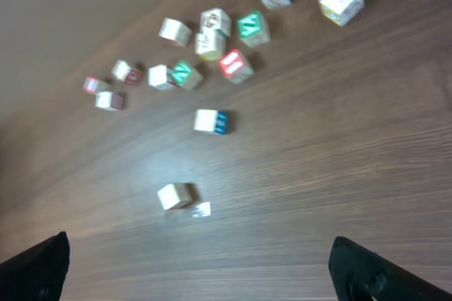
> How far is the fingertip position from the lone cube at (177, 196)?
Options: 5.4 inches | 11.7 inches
11.7 inches
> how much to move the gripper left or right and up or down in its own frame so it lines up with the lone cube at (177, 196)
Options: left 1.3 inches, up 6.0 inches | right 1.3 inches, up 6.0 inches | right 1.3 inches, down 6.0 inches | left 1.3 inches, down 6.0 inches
left 1.3 inches, down 6.0 inches
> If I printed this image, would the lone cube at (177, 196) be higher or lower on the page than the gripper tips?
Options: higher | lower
higher
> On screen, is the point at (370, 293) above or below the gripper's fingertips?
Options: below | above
below
